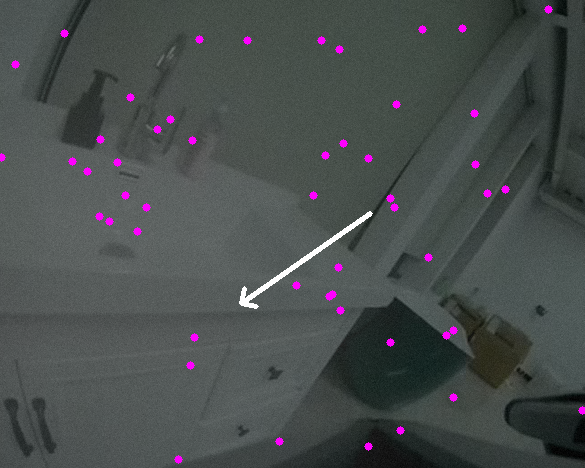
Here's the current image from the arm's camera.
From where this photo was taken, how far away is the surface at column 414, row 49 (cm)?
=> Depth: 108.3 centimeters.
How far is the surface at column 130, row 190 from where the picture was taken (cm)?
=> That's 56.6 centimeters.
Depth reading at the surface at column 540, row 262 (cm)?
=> The camera is 302.7 centimeters from the surface at column 540, row 262.
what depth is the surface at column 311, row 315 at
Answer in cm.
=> Close to 51.3 centimeters.
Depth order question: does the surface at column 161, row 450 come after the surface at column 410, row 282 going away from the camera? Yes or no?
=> No
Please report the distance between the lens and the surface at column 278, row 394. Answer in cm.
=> 62.2 centimeters or so.
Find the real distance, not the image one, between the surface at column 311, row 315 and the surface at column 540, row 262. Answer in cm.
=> Looks like 447.6 centimeters.
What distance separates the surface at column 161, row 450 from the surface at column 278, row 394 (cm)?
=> My estimate is 29.9 centimeters.
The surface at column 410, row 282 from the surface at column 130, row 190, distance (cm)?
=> Close to 237.2 centimeters.
